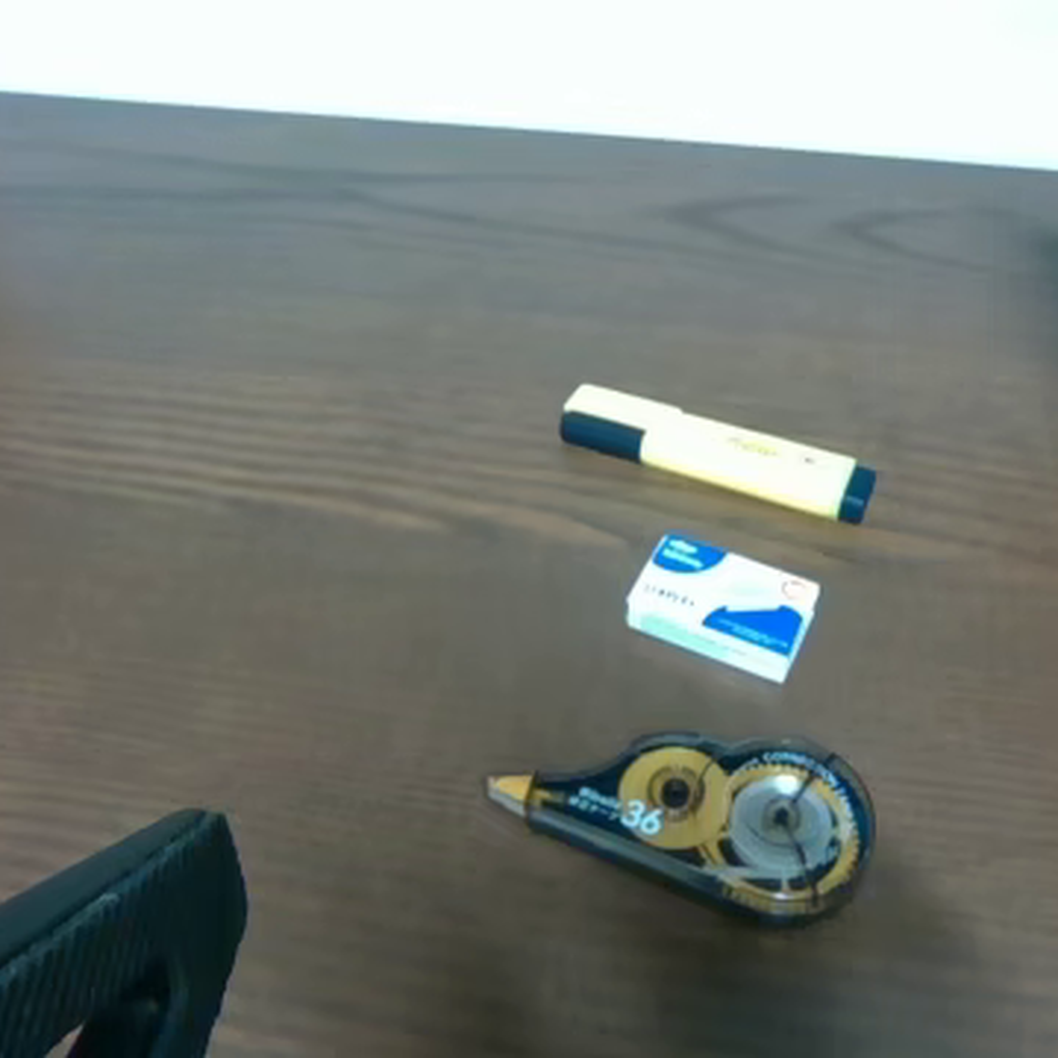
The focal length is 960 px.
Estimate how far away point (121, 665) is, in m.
0.280
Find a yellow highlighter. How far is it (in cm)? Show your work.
Pixel: (812, 480)
Edge pixels: (563, 408), (868, 496)
Size in pixels = √((868 − 563)² + (496 − 408)²) = 317 px
Physical size ≈ 11.6 cm
Depth = focal length × physical size ÷ size in pixels = 960 × 11.6 ÷ 317 = 35.1 cm
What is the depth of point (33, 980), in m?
0.067
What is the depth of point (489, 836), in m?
0.246
